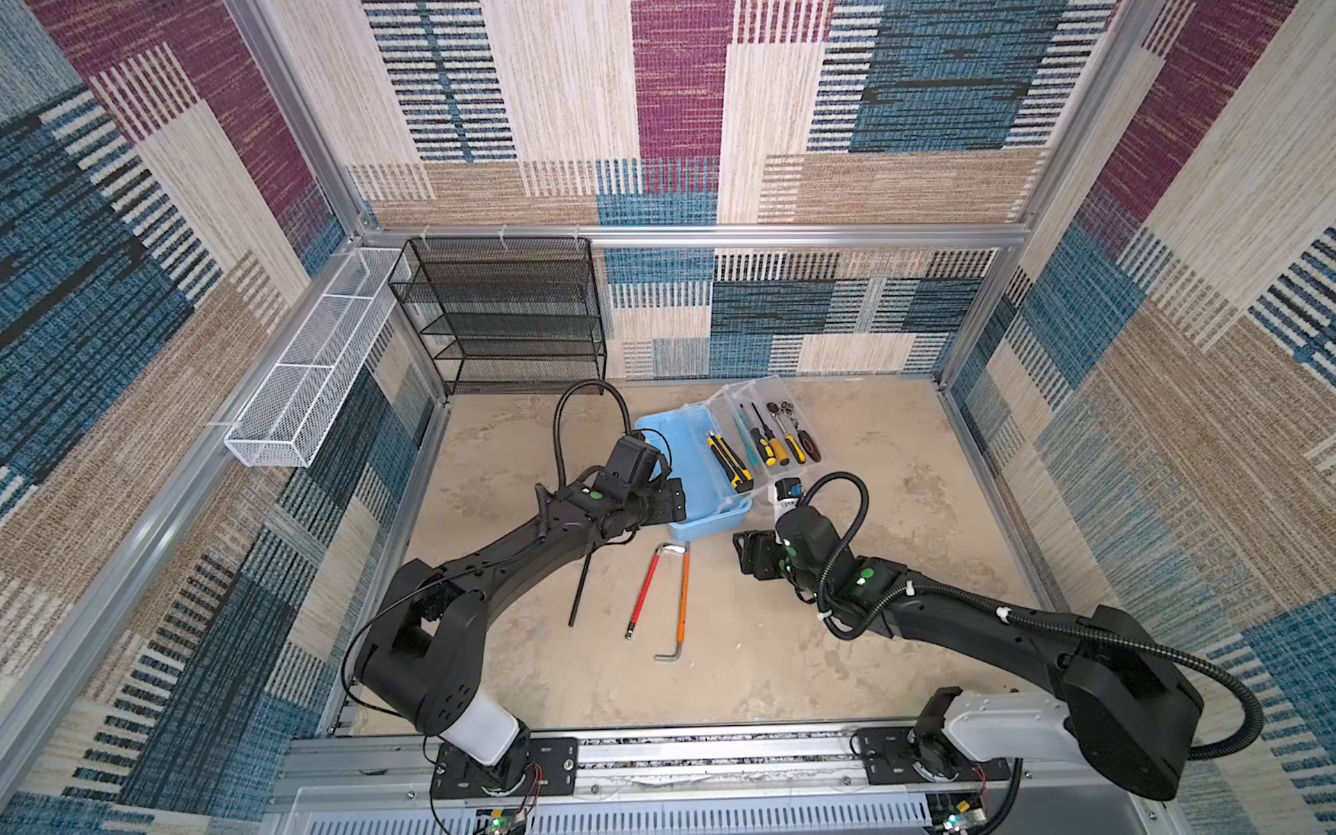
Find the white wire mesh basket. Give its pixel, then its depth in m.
(296, 405), 0.734 m
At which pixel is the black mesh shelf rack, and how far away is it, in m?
(495, 316), 1.125 m
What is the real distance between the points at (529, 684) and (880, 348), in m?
0.996
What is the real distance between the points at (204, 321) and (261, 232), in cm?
17.3
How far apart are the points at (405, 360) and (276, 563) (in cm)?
50.7
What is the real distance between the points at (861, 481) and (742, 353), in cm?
60.1
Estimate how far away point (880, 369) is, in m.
1.265
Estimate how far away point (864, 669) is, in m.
0.833
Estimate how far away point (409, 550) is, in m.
0.982
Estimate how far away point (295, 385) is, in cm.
76.2
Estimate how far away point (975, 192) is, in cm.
93.6
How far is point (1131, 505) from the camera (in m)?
0.772
